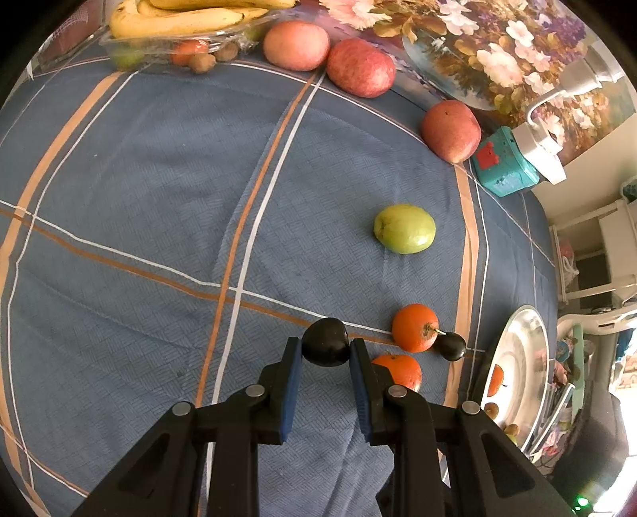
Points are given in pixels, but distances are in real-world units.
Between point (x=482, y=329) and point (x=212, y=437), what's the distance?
Roughly 0.265 meters.
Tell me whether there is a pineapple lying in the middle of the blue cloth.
No, there is no pineapple in the middle of the blue cloth.
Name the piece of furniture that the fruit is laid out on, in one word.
Table
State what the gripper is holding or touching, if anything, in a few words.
A dark, rounded, plum-like object
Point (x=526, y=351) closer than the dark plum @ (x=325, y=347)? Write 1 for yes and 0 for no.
0
